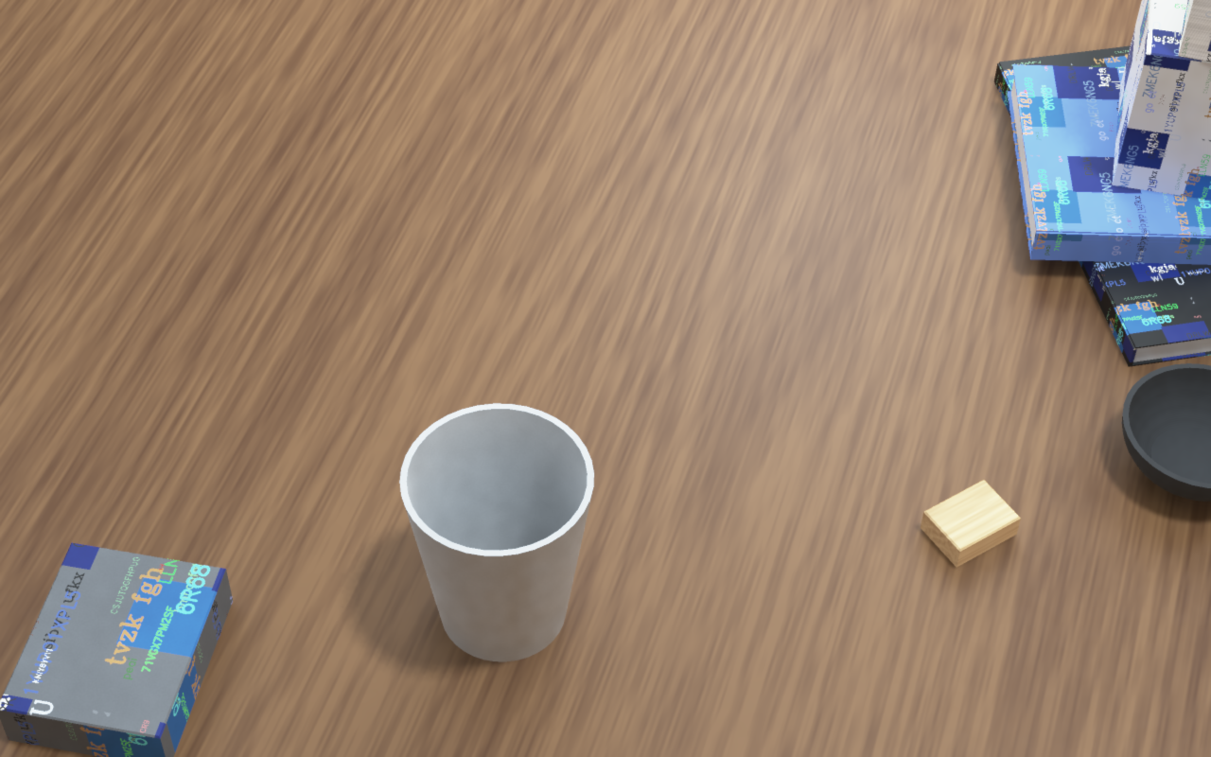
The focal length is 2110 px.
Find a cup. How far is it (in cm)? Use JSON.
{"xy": [499, 505], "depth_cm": 101.1}
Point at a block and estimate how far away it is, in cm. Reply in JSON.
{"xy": [970, 523], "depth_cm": 103.8}
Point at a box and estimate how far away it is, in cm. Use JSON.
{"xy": [116, 654], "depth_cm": 96.8}
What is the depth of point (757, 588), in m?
1.029
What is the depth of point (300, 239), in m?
1.183
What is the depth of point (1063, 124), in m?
1.196
